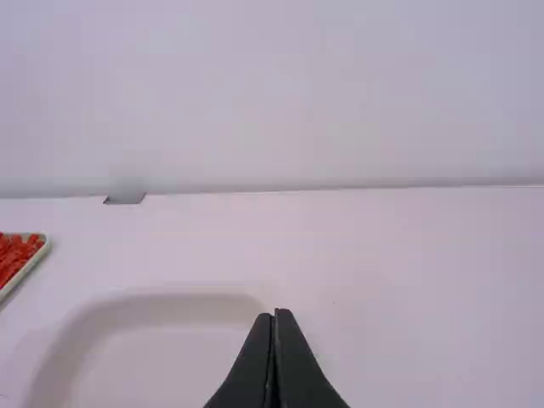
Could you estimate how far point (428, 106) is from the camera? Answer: 53.9 centimetres
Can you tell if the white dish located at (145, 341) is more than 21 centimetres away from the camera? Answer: Yes
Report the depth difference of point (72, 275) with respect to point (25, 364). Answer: 14.2 centimetres
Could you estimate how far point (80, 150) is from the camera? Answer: 55.8 centimetres
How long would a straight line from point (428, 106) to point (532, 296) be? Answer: 31.8 centimetres
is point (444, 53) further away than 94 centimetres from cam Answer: No
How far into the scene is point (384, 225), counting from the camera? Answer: 48.3 centimetres
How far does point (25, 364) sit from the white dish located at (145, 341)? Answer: 9.2 centimetres
